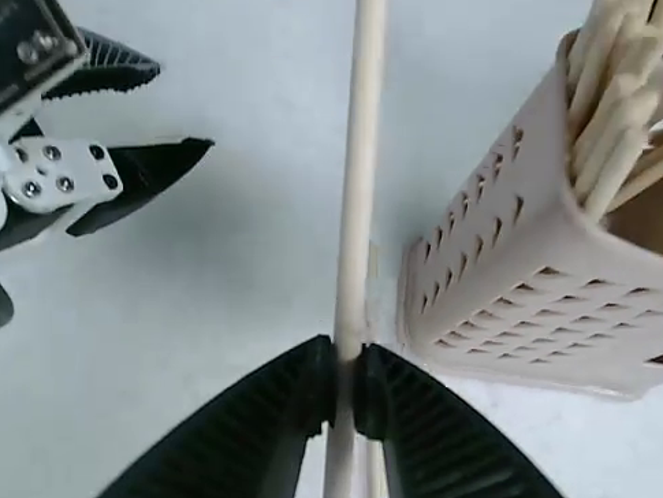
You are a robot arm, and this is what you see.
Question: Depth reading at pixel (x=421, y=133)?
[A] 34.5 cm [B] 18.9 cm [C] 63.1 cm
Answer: [A]

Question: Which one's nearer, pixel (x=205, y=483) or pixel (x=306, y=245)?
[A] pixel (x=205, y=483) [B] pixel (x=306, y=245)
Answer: [A]

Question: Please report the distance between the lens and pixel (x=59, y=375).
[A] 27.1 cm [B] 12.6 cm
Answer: [A]

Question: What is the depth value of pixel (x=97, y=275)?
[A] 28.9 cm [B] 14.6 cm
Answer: [A]

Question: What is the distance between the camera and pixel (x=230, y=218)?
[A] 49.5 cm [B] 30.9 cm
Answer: [B]

